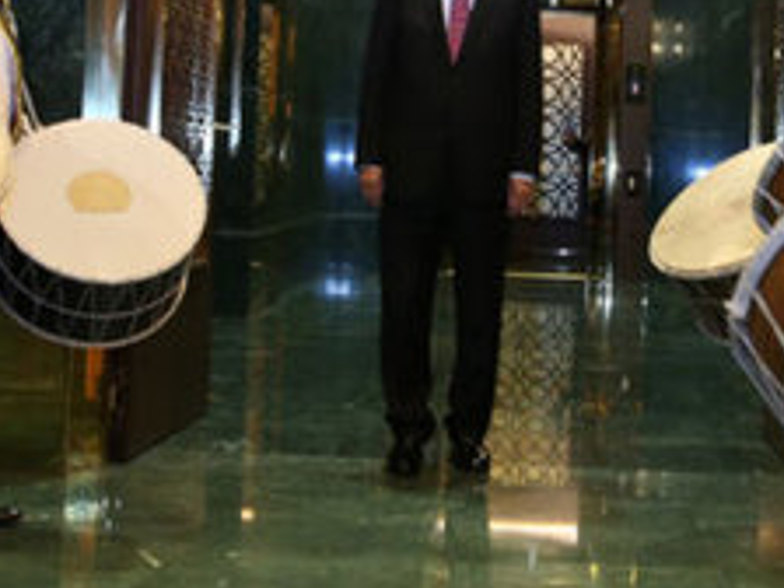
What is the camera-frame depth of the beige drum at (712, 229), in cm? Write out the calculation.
Edges: (774, 143), (702, 327)
True span across the view ~ 37.3 cm
Apparent span = sqrt((774 - 702)**2 + (327 - 143)**2) = 198 px
Focal length ~ 1600 px
Depth = focal length * true span / apparent span = 1600 * 37.3 / 198 = 301.4 cm
